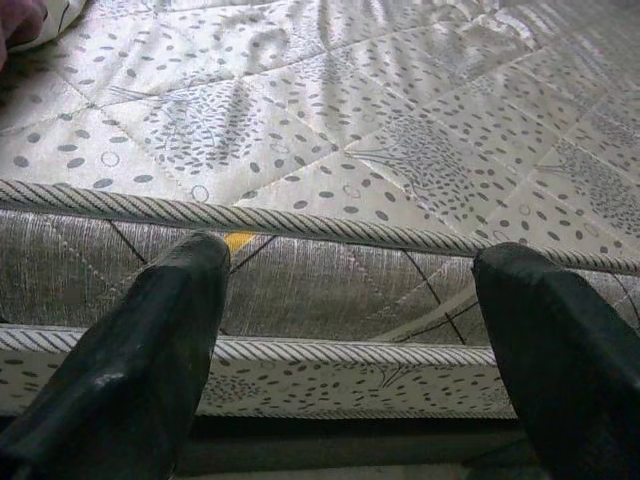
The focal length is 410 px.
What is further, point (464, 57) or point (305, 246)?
point (464, 57)

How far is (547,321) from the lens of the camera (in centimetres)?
7.0

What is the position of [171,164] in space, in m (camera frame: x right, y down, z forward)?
(-0.080, -0.039, 0.219)

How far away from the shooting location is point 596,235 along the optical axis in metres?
0.281

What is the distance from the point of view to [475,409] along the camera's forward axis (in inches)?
13.70

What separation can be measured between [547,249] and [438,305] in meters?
0.082

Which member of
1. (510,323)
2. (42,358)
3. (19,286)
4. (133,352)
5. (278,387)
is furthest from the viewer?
(278,387)

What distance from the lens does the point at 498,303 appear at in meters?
0.090

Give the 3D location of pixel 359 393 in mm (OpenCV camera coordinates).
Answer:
(27, 112, 291)

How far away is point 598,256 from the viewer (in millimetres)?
266

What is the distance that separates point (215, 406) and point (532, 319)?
0.271 metres

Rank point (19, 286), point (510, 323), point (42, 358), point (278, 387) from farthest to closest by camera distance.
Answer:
1. point (278, 387)
2. point (42, 358)
3. point (19, 286)
4. point (510, 323)

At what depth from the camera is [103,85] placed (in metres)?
0.248

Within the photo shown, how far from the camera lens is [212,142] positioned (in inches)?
9.40

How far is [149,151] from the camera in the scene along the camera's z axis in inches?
8.67

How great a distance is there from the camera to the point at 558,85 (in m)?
0.455

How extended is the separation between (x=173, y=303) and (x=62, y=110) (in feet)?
0.701

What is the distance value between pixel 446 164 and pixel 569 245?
9.5 cm

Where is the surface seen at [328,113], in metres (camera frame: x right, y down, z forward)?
(0.005, -0.088, 0.293)

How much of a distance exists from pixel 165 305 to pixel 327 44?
0.358m

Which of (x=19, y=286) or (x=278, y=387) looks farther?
(x=278, y=387)

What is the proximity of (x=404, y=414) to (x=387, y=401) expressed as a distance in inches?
1.97

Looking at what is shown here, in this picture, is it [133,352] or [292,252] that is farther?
[292,252]
